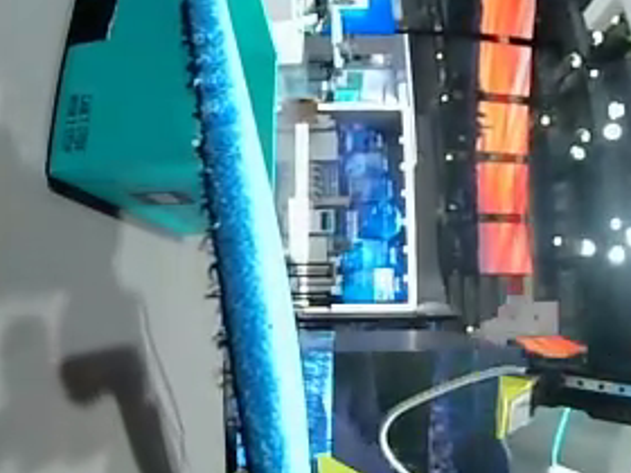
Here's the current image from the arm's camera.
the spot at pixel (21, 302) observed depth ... 1.0 ft
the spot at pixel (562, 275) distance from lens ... 20.2 ft
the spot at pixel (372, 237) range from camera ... 21.3 ft
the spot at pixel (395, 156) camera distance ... 21.4 ft
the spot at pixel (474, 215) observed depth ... 20.9 ft
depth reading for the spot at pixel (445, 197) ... 21.1 ft
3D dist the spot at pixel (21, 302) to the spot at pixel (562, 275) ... 22.8 ft
